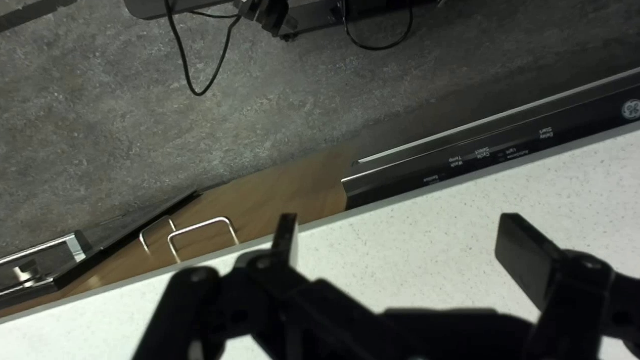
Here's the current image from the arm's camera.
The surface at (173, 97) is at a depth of 1.242 m.
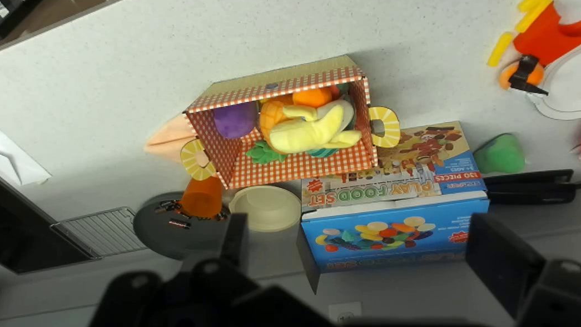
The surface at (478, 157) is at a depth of 0.770 m.
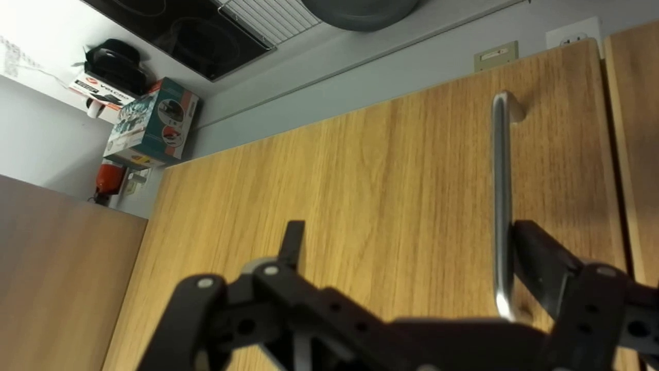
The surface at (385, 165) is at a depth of 0.242 m.
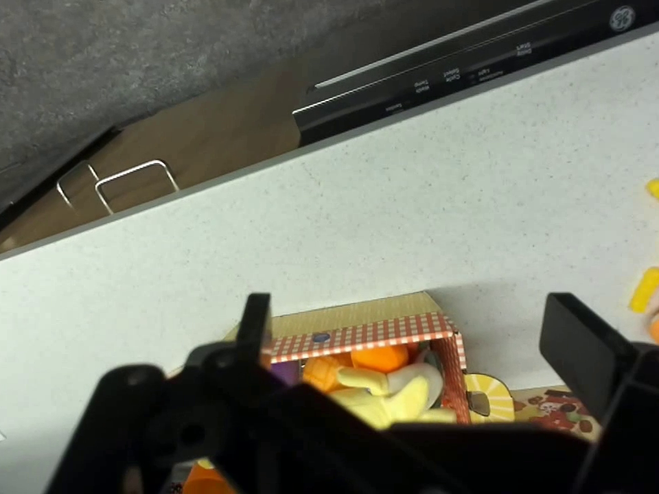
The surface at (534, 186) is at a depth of 0.494 m.
